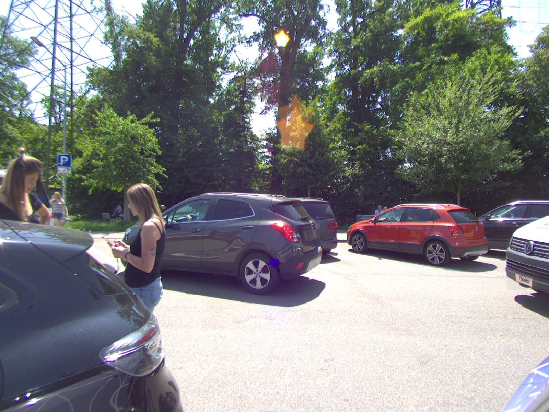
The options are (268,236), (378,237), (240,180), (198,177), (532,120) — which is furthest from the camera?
(240,180)

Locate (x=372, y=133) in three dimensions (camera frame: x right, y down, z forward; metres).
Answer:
(7.20, -5.14, 25.11)

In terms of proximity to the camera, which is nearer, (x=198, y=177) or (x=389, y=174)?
(x=389, y=174)

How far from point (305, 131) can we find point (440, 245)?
39.3 feet

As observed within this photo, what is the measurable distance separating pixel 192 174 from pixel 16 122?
40.0 metres

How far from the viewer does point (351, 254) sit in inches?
384

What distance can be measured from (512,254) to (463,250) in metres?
2.69

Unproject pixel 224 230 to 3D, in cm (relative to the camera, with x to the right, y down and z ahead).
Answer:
(-87, 41, 587)

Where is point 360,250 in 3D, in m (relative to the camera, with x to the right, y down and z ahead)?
(2.58, 1.30, 10.33)

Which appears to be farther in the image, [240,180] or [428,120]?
[240,180]

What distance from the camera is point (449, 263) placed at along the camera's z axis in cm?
841

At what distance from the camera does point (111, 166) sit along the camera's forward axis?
16820mm

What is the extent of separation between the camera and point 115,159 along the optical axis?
700 inches

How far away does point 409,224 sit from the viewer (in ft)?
29.6

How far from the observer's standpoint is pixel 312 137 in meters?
18.3

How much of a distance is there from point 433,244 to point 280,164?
11.7m

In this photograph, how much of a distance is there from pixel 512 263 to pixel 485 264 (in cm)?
322

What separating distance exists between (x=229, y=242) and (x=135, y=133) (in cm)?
1432

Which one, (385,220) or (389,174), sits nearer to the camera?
(385,220)

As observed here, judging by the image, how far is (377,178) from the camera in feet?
87.9

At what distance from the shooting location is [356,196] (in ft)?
84.3

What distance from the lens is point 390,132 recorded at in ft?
81.5

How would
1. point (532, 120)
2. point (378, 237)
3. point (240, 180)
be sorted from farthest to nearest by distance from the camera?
1. point (240, 180)
2. point (532, 120)
3. point (378, 237)
